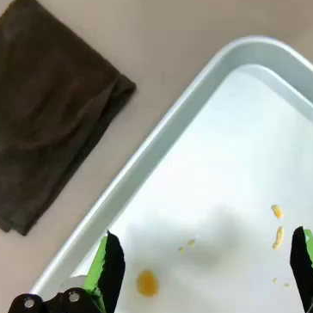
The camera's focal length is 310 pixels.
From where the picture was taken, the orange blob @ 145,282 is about 9.4 in away.
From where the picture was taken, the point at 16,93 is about 9.9 in away.
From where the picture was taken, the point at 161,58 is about 10.5 in away.
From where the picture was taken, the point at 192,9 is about 10.8 in away.
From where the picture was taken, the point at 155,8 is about 10.8 in away.
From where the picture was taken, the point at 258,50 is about 9.8 in away.
